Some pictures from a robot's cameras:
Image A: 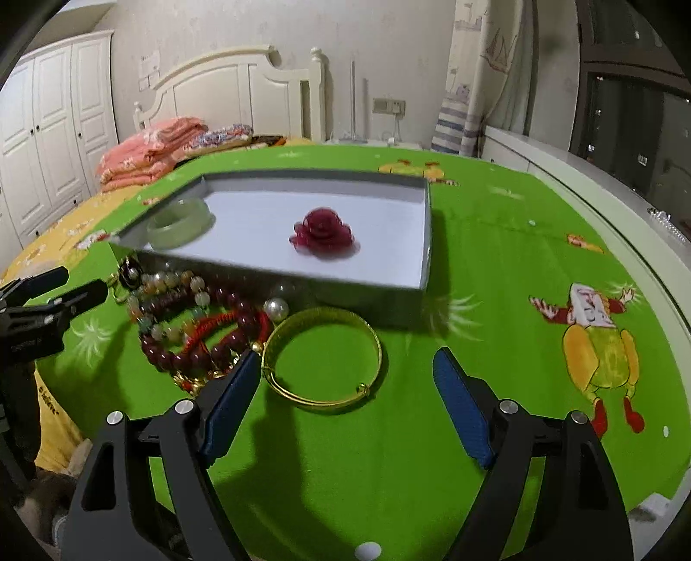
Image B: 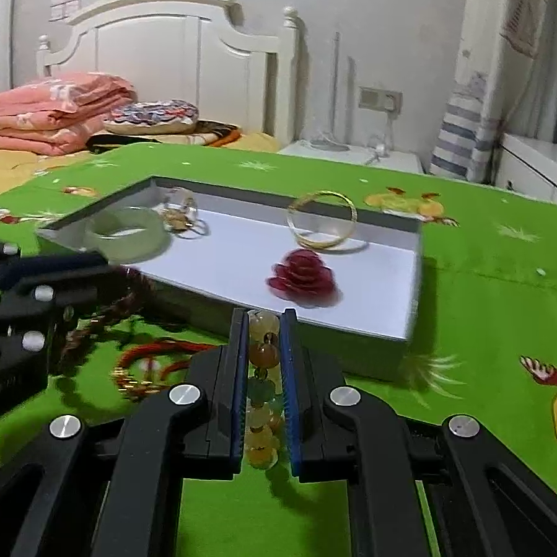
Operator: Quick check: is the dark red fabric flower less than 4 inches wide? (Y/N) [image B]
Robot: Y
